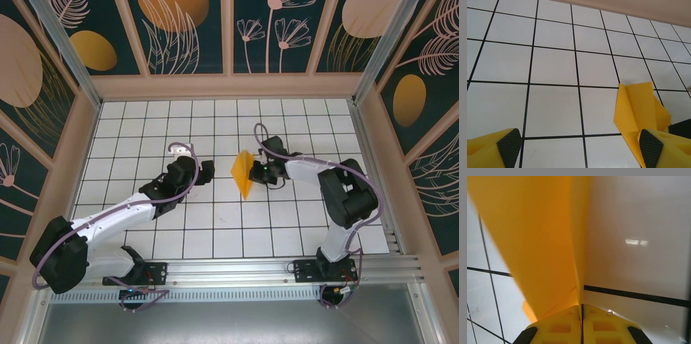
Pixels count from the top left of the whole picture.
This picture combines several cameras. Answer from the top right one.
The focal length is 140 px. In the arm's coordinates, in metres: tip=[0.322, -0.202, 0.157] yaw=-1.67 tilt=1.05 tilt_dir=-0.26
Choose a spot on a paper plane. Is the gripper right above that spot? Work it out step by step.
Paper plane: at (638, 106)
Spot straight below the gripper: (554, 155)
Gap right in the image ≈ 0.159 m
Gap up in the image ≈ 0.091 m
Image right, in the arm's axes = (cos(yaw), sin(yaw)) = (cos(-1.67), sin(-1.67)) = (-0.099, -0.995)
Image up, in the arm's axes = (-sin(yaw), cos(yaw)) = (0.995, -0.099)
Move = gap right * image right + gap up * image up = 0.159 * (-0.099, -0.995) + 0.091 * (0.995, -0.099) = (0.075, -0.167) m
New position = tip + move = (0.322, -0.202) + (0.075, -0.167) = (0.397, -0.369) m
Length of the move = sqrt(0.075^2 + (-0.167)^2) = 0.183 m
Lined up (within 0.02 m)? 0.183 >= 0.02, so no
